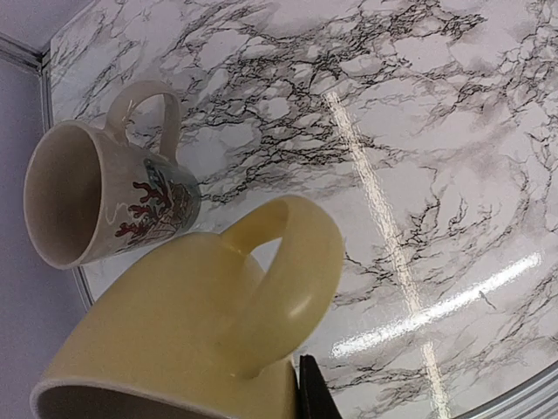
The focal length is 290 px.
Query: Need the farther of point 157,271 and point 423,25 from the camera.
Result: Point 423,25
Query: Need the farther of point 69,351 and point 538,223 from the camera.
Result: Point 538,223
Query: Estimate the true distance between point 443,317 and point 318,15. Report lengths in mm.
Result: About 317 mm
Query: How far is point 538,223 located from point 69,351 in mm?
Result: About 341 mm
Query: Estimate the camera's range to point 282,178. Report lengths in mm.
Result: About 259 mm
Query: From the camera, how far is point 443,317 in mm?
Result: About 232 mm
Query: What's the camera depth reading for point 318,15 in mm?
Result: About 251 mm
